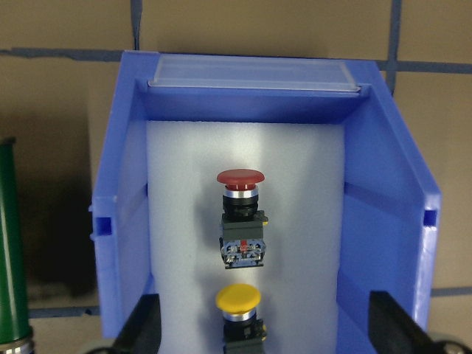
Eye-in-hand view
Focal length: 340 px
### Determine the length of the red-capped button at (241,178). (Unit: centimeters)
3.7 centimeters

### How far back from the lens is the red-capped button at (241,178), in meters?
0.265 meters

